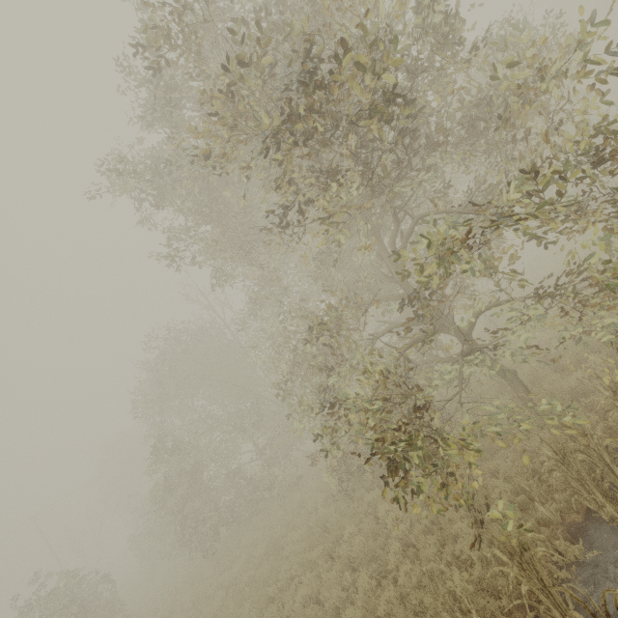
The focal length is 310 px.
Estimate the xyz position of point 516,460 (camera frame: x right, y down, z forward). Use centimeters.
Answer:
(506, 369, 755)

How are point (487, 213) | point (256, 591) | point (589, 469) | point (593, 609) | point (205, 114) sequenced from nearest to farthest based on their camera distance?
1. point (487, 213)
2. point (593, 609)
3. point (589, 469)
4. point (205, 114)
5. point (256, 591)

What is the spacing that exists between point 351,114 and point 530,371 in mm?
9921

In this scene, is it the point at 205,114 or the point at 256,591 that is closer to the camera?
the point at 205,114

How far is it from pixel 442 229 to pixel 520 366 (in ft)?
26.4

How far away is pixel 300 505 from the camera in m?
15.0

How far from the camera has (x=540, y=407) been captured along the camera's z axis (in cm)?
507

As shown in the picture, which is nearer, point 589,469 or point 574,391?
point 589,469

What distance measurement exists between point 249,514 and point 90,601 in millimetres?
10936

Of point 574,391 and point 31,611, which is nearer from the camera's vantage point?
point 574,391

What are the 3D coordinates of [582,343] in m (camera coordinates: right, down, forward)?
(4.73, 0.59, 5.34)

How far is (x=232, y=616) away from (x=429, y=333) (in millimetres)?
11535

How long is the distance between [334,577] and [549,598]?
19.9 feet

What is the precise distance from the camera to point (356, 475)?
39.4 ft

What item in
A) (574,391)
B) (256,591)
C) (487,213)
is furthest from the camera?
(256,591)

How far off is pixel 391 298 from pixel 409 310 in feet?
21.3

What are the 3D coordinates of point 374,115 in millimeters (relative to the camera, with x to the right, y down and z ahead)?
(842, -2501, 3992)

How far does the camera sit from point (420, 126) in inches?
291

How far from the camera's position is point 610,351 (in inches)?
307

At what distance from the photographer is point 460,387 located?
6152 mm

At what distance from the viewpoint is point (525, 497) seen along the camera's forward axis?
643 cm

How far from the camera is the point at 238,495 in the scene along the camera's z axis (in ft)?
61.1

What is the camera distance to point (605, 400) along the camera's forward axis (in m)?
5.33
